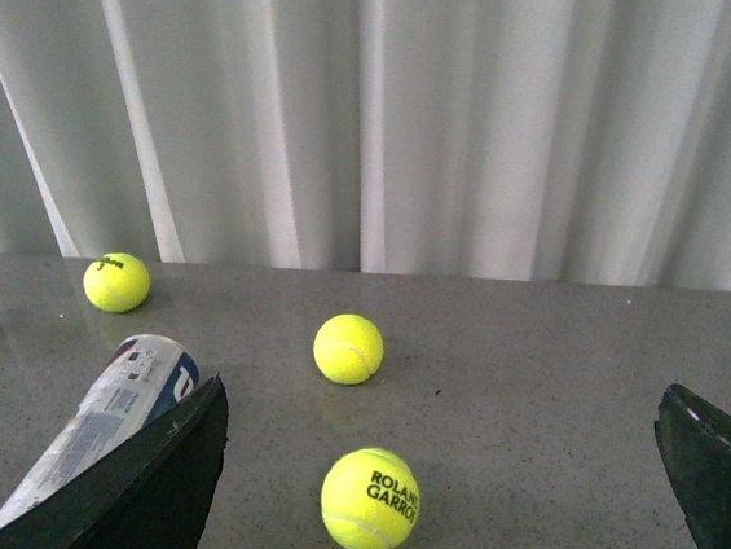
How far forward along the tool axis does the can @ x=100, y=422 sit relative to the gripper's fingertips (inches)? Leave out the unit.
6.7
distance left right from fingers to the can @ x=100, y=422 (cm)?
left 20.3
